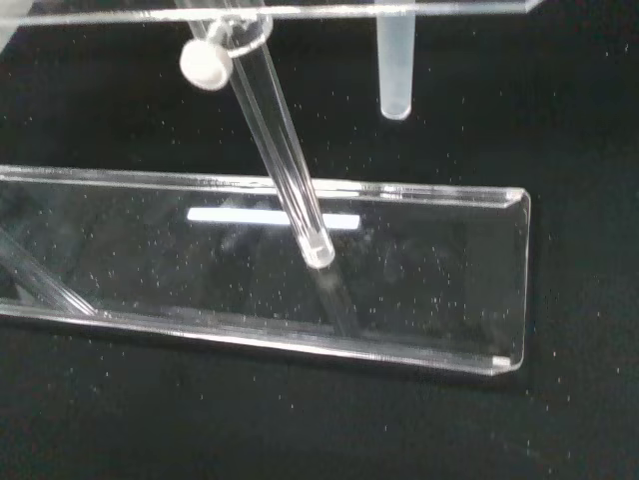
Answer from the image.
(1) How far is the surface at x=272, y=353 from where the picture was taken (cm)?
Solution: 28.9 centimeters
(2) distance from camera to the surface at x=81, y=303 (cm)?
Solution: 32.3 centimeters
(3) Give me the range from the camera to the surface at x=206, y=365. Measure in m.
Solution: 0.292 meters
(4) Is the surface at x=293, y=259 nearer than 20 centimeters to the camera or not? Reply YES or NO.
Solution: NO
